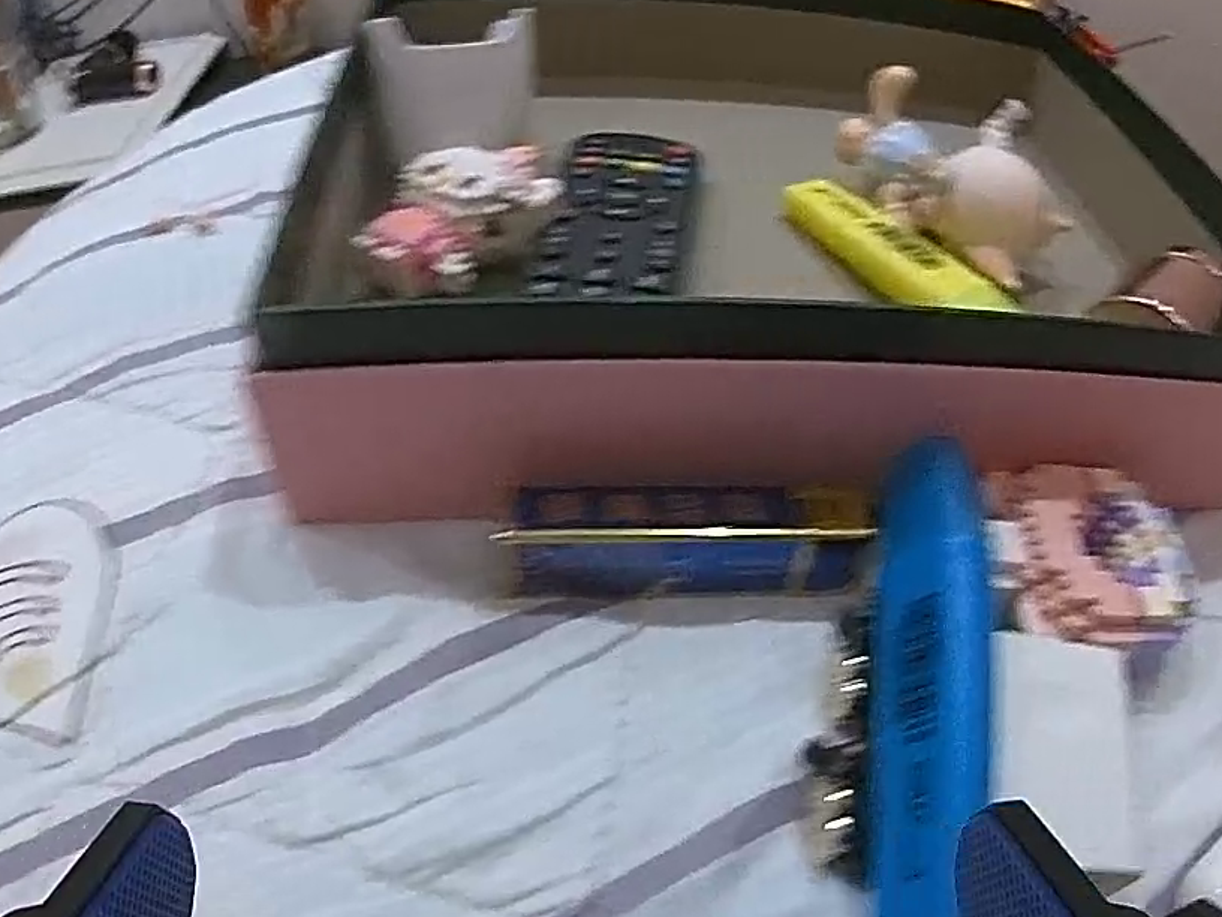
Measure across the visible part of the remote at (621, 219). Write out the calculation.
Physical size ~ 4.2 cm
Edges: (553, 213), (696, 226)
Apparent size = sqrt((696 - 553)**2 + (226 - 213)**2) = 144 px
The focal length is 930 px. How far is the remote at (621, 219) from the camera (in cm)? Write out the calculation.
Depth = focal length * physical size / apparent size = 930 * 4.2 / 144 = 27.1 cm
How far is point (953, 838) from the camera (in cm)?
13.6
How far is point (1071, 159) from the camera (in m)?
0.31
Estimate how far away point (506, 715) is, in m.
0.18
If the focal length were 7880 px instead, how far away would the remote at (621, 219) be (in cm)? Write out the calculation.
Depth = focal length * physical size / apparent size = 7880 * 4.2 / 144 = 229.8 cm
